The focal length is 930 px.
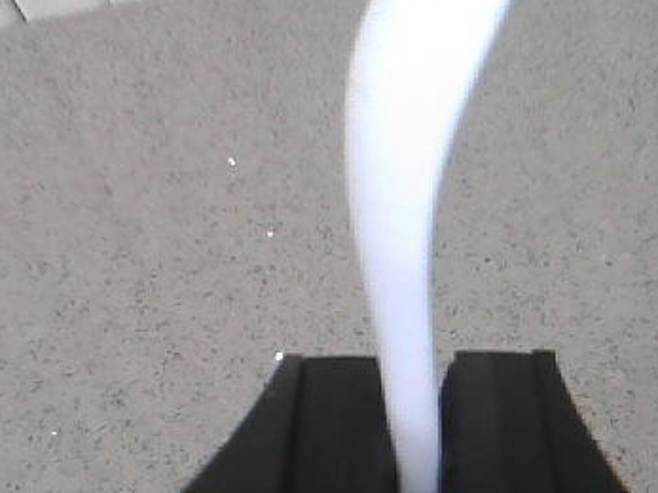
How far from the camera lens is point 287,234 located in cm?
53.9

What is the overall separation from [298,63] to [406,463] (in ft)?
1.76

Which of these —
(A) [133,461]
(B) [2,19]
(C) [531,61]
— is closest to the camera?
(A) [133,461]

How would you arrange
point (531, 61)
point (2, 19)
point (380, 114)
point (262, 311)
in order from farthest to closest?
point (2, 19)
point (531, 61)
point (262, 311)
point (380, 114)

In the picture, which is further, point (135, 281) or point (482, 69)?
point (482, 69)

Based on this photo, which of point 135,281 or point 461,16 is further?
point 135,281

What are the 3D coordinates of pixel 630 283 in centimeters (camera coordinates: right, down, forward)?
(15.8, 2.0, 48.2)

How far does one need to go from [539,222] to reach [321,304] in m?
0.13

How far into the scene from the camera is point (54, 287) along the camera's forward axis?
54.4cm

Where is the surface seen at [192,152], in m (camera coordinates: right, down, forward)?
(-0.084, -0.058, 0.587)

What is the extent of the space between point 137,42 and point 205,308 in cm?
23.1

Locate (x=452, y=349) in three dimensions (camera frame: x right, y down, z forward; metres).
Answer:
(0.060, 0.051, 0.457)

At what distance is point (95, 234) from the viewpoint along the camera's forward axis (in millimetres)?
562

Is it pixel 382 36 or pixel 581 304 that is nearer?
pixel 382 36

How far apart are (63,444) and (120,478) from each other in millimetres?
37

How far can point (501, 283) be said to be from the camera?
1.623ft

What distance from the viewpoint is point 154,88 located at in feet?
2.05

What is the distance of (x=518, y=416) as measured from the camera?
0.10m

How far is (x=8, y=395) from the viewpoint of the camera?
0.51m

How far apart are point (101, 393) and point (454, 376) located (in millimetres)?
414

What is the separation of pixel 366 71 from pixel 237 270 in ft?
1.43

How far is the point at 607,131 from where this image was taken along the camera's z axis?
0.54 m

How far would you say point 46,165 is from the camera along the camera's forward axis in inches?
23.61
